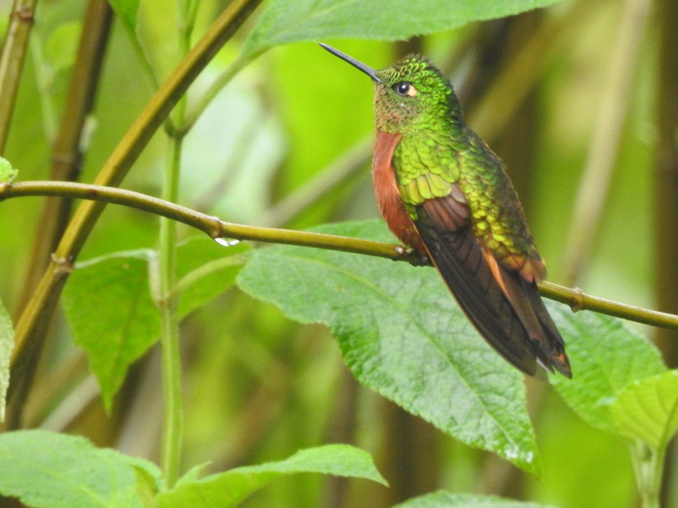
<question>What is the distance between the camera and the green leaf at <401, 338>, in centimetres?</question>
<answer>30.9</answer>
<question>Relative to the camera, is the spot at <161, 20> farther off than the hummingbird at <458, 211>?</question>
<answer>Yes.</answer>
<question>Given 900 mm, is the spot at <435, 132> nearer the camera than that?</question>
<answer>Yes.</answer>
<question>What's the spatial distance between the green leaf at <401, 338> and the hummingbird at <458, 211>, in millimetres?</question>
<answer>53</answer>
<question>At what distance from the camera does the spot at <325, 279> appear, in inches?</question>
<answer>12.5</answer>
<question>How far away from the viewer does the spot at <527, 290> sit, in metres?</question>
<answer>0.327</answer>
